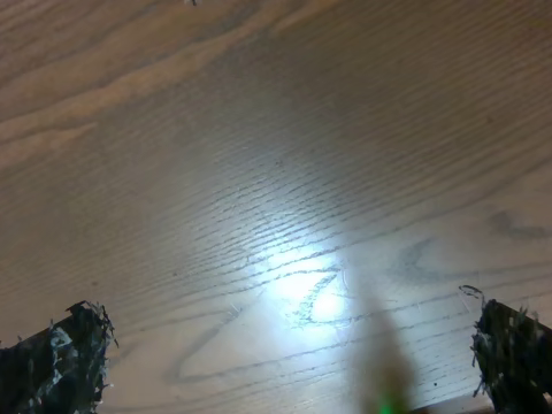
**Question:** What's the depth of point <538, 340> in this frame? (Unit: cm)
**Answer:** 7.1 cm

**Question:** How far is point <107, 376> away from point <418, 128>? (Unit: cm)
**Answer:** 35.0 cm

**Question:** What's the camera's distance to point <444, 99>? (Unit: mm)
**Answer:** 248 mm

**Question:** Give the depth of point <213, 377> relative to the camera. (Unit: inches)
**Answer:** 13.6 in

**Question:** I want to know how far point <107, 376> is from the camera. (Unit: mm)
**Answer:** 355 mm

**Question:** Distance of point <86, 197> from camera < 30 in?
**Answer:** yes

